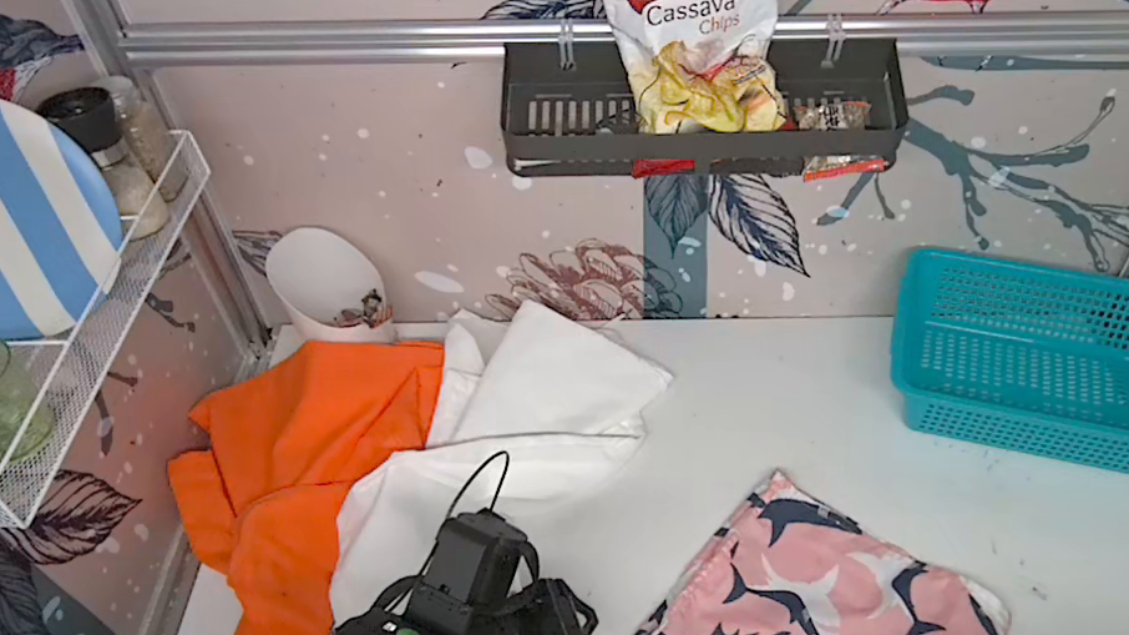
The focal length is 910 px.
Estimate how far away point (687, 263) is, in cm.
122.5
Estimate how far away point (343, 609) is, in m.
0.94
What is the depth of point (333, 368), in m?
1.10
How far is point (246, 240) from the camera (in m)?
1.18
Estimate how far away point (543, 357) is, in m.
1.15
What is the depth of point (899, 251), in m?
1.22
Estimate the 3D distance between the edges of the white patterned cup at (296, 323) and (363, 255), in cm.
12.1
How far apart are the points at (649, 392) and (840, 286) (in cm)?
31.4
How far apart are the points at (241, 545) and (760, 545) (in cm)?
56.3
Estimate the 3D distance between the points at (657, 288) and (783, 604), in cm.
48.4
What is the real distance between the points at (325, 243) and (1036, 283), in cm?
89.8
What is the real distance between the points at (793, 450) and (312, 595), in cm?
56.7
